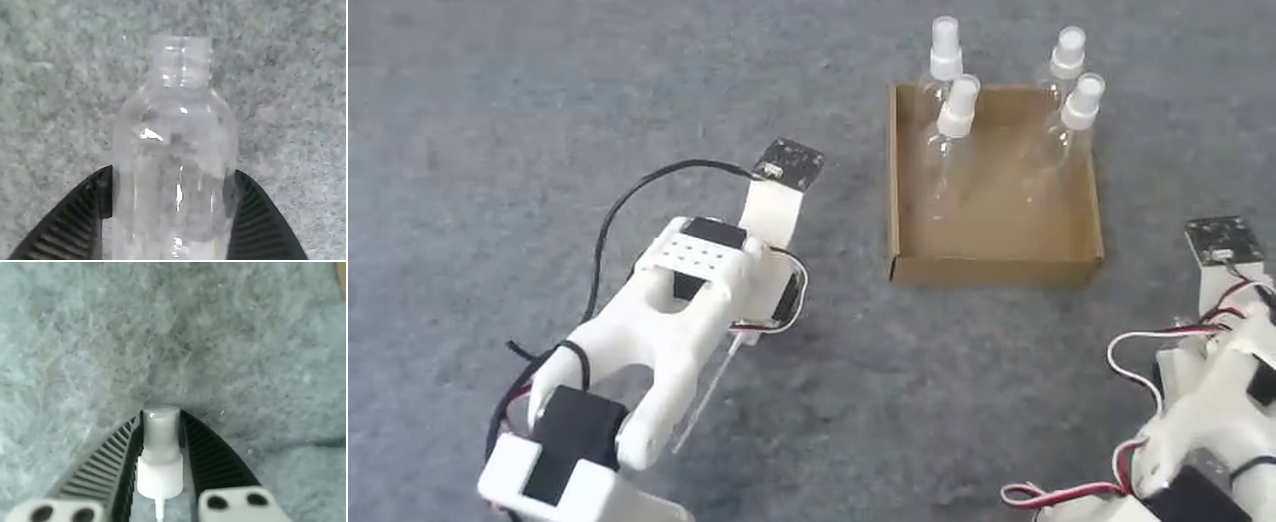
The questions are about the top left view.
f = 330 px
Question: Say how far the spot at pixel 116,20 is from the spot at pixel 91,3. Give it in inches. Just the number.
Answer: 0.4

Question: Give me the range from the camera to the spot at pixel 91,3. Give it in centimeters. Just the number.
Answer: 11.2

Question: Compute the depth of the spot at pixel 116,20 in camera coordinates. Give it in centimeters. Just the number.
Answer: 11.4

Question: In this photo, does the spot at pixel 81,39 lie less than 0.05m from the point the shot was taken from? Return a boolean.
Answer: False

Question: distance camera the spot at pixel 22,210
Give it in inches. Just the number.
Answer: 5.3

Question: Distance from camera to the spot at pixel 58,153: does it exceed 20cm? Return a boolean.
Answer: False

